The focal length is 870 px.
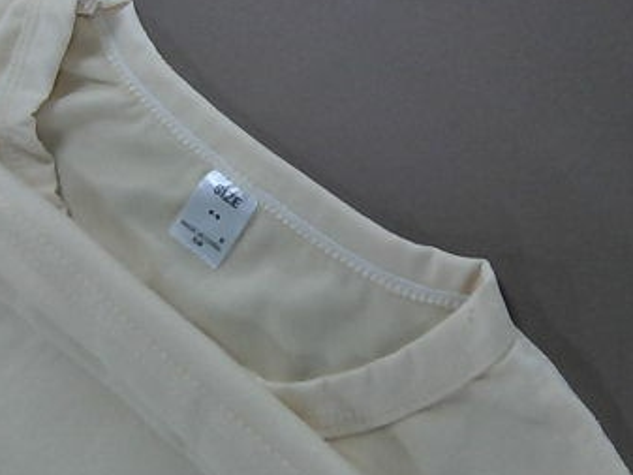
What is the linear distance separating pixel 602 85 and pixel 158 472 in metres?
0.180

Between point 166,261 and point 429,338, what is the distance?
0.088 m

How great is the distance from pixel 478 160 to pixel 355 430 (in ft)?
0.290

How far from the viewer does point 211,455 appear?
0.272m

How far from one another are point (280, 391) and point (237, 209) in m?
0.057

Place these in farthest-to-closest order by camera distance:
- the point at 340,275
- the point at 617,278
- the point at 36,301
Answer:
1. the point at 36,301
2. the point at 340,275
3. the point at 617,278

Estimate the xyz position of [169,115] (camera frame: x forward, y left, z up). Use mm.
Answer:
(283, 47, 40)

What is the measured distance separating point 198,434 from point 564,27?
6.51 inches

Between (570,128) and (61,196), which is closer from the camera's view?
(570,128)

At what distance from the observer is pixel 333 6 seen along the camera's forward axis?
272 mm

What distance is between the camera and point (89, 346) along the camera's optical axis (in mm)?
289

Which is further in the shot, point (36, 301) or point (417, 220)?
point (36, 301)

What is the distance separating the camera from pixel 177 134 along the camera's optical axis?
282mm

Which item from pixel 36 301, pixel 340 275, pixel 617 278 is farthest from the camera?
pixel 36 301

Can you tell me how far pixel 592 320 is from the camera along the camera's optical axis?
247 mm

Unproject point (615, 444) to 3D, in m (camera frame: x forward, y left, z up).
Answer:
(0.244, -0.083, -0.057)

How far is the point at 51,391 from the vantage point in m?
0.293

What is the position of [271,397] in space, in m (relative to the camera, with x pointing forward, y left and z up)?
(0.268, 0.013, -0.047)

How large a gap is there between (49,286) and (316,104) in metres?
0.105

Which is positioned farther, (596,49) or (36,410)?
(36,410)

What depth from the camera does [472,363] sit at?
252 mm

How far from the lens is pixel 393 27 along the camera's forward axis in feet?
0.873

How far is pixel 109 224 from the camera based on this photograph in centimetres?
29.1
